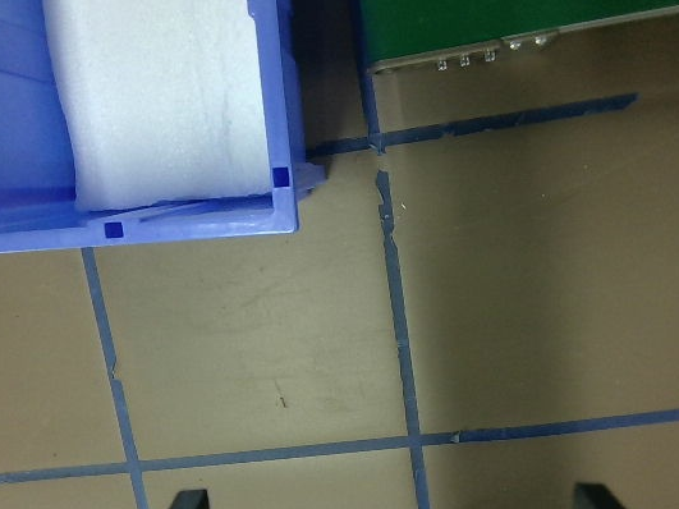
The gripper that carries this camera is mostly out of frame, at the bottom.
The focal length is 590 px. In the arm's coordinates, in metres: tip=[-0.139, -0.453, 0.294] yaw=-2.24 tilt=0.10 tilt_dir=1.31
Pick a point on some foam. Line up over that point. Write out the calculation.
Foam: pixel (155, 63)
Going straight down, the gripper lands at: (392, 304)
Gap right in the picture ≈ -0.158 m
Gap up in the picture ≈ 0.174 m
Picture right, in the arm's axes = (cos(yaw), sin(yaw)) = (cos(-2.24), sin(-2.24)) = (-0.620, -0.784)
Picture up, in the arm's axes = (-sin(yaw), cos(yaw)) = (0.784, -0.620)
Move = gap right × picture right + gap up × picture up = -0.158 × (-0.620, -0.784) + 0.174 × (0.784, -0.620) = (0.234, 0.016) m
New position = tip + move = (-0.139, -0.453) + (0.234, 0.016) = (0.095, -0.437) m
Distance to move = √(0.234² + 0.016²) = 0.235 m
Lined up before the move (within 0.02 m)? 0.235 ≥ 0.02, so no
